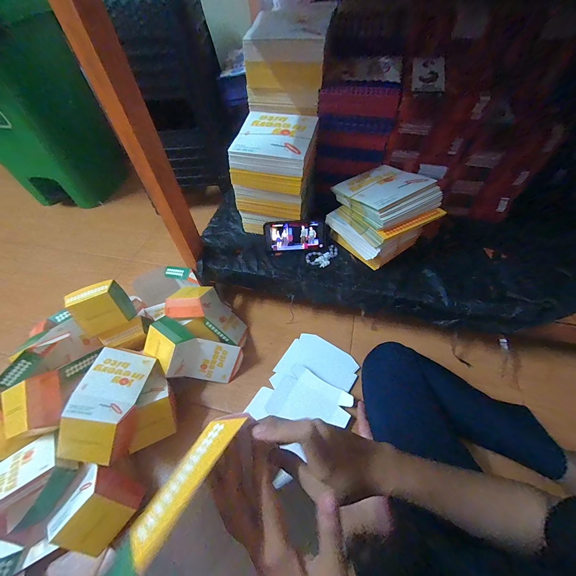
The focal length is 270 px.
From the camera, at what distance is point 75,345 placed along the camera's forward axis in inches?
25.98

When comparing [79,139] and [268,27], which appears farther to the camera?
[79,139]

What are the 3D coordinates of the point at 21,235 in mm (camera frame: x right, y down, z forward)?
(-1118, -222, 1114)

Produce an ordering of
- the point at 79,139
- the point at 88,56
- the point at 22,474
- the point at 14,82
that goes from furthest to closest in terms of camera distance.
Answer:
the point at 79,139
the point at 14,82
the point at 22,474
the point at 88,56

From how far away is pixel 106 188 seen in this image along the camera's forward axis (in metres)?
1.141

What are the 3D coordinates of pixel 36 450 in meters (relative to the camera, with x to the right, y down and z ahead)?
(-0.460, 0.298, 0.486)

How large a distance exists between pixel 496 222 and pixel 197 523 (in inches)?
38.94

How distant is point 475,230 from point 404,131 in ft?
1.237

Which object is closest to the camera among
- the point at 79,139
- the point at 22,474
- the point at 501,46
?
the point at 22,474

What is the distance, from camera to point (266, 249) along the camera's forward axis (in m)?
0.722

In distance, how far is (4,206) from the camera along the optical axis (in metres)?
1.243

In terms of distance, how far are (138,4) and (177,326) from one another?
0.805 metres

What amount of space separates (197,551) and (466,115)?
0.863 meters

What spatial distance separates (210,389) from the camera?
0.659 m

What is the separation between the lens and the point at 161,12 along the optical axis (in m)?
0.672

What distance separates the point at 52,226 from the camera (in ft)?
3.661

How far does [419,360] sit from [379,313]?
14.2 centimetres

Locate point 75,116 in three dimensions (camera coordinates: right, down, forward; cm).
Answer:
(-74.9, -60.3, 93.4)

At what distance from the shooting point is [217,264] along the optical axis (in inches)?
27.52

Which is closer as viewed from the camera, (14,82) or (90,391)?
(90,391)

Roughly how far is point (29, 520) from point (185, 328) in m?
0.391

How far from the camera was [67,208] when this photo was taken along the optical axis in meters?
1.186

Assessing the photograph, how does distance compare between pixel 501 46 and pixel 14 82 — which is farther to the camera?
pixel 14 82
